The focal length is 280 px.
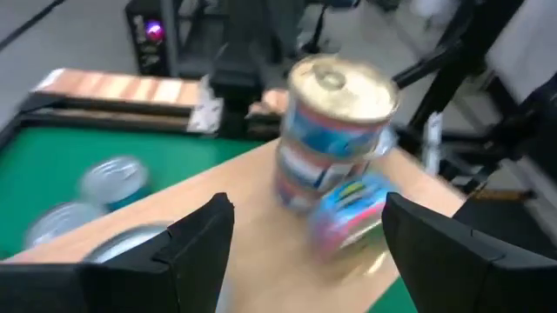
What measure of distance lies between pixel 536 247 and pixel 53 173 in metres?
2.106

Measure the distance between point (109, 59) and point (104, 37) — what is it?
369 millimetres

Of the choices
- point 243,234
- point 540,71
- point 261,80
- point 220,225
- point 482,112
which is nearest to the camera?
point 220,225

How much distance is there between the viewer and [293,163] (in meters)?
0.242

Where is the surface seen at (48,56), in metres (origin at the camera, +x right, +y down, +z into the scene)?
(-1.740, -0.772, 2.082)

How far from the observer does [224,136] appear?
0.542 metres

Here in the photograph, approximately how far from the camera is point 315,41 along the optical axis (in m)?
2.459

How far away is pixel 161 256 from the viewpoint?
0.060 meters

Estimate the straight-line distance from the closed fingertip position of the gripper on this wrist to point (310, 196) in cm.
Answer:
14.6

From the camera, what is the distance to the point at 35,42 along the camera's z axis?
7.144 feet

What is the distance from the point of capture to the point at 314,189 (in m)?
0.246

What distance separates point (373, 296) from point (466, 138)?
1.854 feet

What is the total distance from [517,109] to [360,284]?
0.585 meters

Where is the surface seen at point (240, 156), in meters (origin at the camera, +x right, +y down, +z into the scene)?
(-0.046, -0.003, 0.320)

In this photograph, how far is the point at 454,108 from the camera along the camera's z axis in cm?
241.9

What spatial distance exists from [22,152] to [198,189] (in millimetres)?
381

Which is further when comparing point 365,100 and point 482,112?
point 482,112

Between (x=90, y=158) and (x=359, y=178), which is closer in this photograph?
(x=359, y=178)

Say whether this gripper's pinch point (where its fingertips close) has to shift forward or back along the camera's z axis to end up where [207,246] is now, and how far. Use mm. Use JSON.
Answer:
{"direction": "back", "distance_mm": 33}

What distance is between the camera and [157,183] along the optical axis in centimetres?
45.4

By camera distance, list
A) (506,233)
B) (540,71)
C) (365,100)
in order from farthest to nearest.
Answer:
1. (540,71)
2. (506,233)
3. (365,100)

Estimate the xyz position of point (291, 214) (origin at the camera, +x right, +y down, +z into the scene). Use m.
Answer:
(0.011, 0.054, 0.276)

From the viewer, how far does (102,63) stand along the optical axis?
213.0cm

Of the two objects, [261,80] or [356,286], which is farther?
[261,80]

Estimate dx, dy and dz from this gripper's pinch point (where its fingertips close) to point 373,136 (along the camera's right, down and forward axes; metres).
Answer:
(0.059, -0.036, 0.099)

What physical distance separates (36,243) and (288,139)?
328mm

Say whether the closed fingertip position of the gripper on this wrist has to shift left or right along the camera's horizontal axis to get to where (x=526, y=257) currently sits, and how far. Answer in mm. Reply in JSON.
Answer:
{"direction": "right", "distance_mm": 41}
